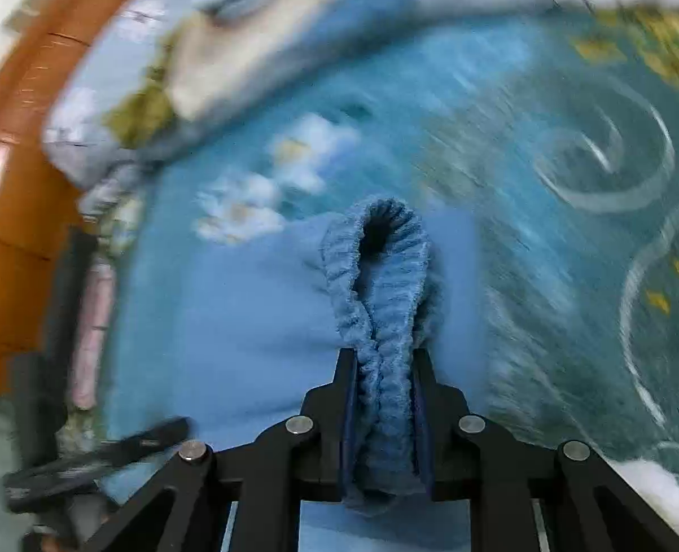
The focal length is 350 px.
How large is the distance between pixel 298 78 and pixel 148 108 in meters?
0.327

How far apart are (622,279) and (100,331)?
713 mm

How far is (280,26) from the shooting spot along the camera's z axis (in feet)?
0.877

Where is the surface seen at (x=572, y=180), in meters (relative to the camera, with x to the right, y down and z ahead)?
(0.106, -0.044, 0.128)

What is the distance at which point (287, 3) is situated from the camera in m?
0.254

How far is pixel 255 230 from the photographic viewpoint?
0.283 metres

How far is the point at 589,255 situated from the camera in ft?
0.383

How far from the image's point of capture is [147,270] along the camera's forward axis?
46.0cm

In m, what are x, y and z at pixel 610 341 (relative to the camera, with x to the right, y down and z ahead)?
(0.105, 0.027, 0.103)

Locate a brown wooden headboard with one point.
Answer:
(3, 197)

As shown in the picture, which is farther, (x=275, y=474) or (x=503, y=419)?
(x=503, y=419)

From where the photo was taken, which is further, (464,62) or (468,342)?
(464,62)

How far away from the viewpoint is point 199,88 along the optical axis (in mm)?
344

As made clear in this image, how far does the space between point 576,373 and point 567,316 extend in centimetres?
2.4

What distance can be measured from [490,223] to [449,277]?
34mm

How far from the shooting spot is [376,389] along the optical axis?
11.2 cm

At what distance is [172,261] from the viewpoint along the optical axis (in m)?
0.396

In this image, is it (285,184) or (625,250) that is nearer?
(625,250)
